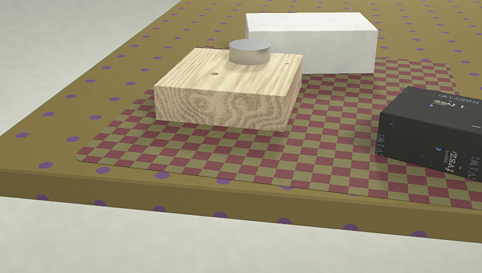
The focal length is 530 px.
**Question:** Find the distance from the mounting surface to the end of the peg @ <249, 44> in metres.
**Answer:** ~0.017 metres.

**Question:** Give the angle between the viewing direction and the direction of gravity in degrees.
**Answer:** ~64°.

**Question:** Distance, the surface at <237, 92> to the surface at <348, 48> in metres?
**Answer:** ~0.216 metres.

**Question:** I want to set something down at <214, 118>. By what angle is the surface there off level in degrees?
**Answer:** ~90°.

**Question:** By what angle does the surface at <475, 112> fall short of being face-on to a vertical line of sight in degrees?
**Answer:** ~0°.

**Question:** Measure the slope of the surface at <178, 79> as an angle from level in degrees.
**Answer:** ~0°.

